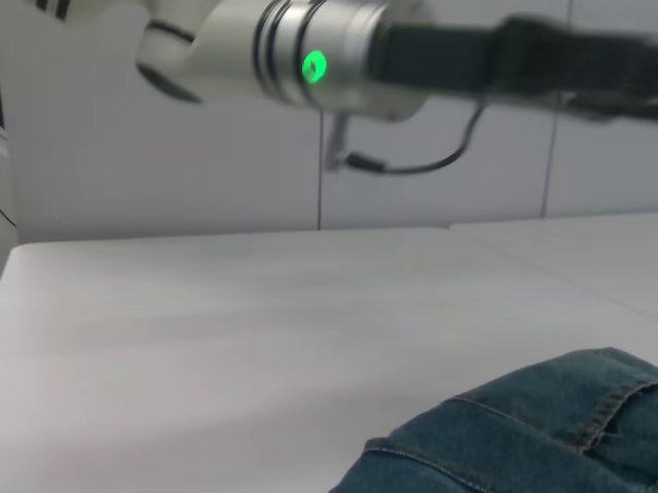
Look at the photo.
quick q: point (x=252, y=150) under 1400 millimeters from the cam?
yes
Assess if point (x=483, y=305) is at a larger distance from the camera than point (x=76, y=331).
yes
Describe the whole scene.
A piece of blue denim lies on a mostly empty white surface, in the lower right corner. Across the top is a pale robot arm with a glowing green ring light and a dark cable, in front of light grey panels.
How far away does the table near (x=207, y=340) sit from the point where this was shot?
Around 493 millimeters.
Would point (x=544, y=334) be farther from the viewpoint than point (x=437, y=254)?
no
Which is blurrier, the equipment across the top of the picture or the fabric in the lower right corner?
The equipment across the top
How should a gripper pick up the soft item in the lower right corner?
Pinch a raised fold of the denim from above and lift it slowly so the cloth doesn't slip out.
